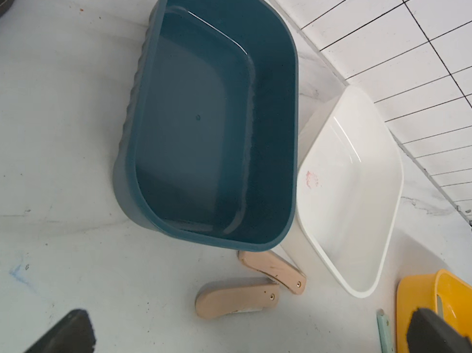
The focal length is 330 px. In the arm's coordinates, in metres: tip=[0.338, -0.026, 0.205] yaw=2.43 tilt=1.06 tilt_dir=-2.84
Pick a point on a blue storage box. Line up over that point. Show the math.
Blue storage box: at (205, 167)
Where the gripper would land: (57, 294)
Offset right in the image ≈ 0.115 m
Offset up in the image ≈ 0.106 m
Image right, in the arm's axes = (cos(yaw), sin(yaw)) = (cos(2.43), sin(2.43)) = (-0.757, 0.653)
Image up, in the arm's axes = (-sin(yaw), cos(yaw)) = (-0.653, -0.757)
Move = offset right · image right + offset up · image up = 0.115 · (-0.757, 0.653) + 0.106 · (-0.653, -0.757) = (-0.156, -0.005) m
Target = tip + move = (0.338, -0.026) + (-0.156, -0.005) = (0.182, -0.031) m
Length of the move = √((-0.156)² + (-0.005)²) = 0.156 m
Lined up to begin with (within 0.02 m)? 0.156 ≥ 0.02, so no
